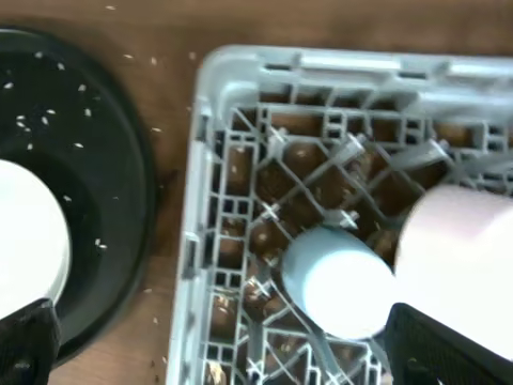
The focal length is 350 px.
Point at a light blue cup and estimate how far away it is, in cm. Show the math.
Position in the image: (338, 283)
Opposite edges: (308, 318), (369, 248)
Apparent size = sqrt((369 - 308)^2 + (318 - 248)^2) = 93 px
Actual size: about 6.0 cm
Distance = focal length * actual size / apparent size = 350 * 6.0 / 93 = 22.6 cm
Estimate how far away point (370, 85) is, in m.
0.264
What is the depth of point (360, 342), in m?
0.304
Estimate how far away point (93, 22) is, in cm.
37.4
